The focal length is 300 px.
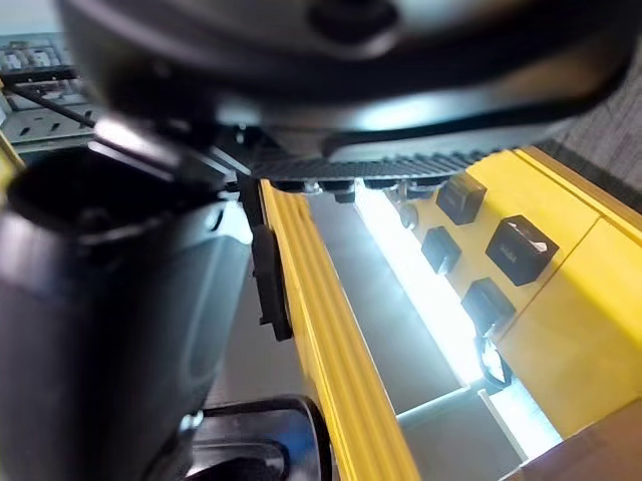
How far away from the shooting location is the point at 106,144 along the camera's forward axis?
0.175 ft

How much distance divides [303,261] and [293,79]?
0.30 m

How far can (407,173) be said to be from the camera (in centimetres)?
7.2

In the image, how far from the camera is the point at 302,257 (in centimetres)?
34.5

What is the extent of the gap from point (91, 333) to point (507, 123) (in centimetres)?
8.2

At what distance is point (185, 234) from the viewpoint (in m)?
0.06

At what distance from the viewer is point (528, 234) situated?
0.64 m

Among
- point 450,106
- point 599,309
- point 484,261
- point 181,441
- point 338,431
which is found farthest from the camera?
point 484,261

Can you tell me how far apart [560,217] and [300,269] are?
56.1cm

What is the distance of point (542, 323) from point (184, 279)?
833 millimetres

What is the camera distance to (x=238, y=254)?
0.08m

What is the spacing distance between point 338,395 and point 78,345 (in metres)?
0.23

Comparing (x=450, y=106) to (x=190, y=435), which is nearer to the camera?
(x=450, y=106)

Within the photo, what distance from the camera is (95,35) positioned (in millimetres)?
44

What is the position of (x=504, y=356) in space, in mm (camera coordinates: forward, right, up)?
(834, 484, -298)

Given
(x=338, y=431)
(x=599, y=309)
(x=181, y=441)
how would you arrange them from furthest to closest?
(x=599, y=309) > (x=338, y=431) > (x=181, y=441)

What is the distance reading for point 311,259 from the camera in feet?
1.13

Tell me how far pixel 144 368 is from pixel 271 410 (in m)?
0.30

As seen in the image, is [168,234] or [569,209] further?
[569,209]

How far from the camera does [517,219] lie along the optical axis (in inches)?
25.90

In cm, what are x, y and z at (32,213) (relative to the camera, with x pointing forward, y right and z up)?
(4.5, -4.4, 0.5)

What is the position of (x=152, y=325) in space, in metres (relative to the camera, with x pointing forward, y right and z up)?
(0.061, -0.035, -0.015)

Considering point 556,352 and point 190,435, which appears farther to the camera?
point 556,352
